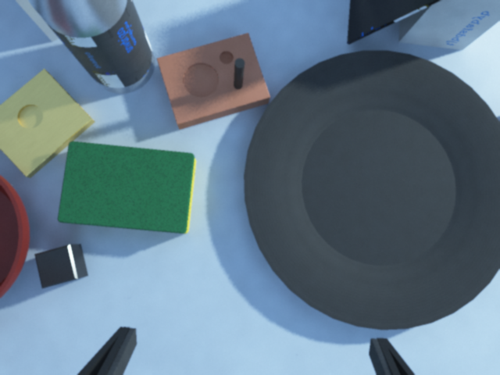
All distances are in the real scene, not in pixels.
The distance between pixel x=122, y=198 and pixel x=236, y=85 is 136 millimeters.
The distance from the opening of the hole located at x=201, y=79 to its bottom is 3 millimeters.
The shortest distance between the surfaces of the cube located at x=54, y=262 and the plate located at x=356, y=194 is 144 millimeters.
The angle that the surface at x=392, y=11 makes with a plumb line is 29 deg.
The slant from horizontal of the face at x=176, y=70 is 0 deg.
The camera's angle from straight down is 8 deg.
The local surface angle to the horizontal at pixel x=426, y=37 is 90 deg.
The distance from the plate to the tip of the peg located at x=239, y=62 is 47 millimeters.
